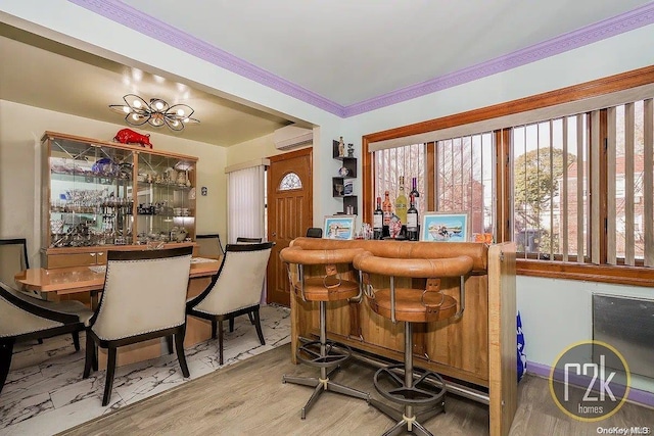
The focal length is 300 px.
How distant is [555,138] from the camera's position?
7.83ft

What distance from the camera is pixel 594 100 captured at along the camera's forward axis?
219 centimetres

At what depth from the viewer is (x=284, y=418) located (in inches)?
74.3

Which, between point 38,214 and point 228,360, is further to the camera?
point 38,214

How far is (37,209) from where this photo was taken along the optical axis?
365cm

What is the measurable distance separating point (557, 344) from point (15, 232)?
5569 mm

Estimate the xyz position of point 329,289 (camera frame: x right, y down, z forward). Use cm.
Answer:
(2, 45, 193)

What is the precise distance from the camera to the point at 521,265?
2.53 meters

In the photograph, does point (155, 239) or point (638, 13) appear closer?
point (638, 13)

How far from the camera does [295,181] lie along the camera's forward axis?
172 inches

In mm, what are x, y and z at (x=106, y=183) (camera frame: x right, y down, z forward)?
(-2900, -457, 4008)

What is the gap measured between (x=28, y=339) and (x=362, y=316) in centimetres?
241

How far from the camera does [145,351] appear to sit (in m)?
2.66

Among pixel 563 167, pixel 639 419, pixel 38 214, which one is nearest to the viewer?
pixel 639 419

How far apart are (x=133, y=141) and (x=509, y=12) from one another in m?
4.30

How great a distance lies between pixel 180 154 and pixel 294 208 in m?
1.91

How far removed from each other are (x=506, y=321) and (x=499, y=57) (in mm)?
2220

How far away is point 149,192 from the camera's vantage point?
4.32 metres

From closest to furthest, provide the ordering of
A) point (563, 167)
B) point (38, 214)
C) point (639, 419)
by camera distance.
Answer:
point (639, 419) → point (563, 167) → point (38, 214)

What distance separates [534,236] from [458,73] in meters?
1.63

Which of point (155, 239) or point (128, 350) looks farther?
point (155, 239)

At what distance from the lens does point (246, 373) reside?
8.05 ft

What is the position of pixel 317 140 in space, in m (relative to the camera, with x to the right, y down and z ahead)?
(-0.11, -0.91, 3.56)
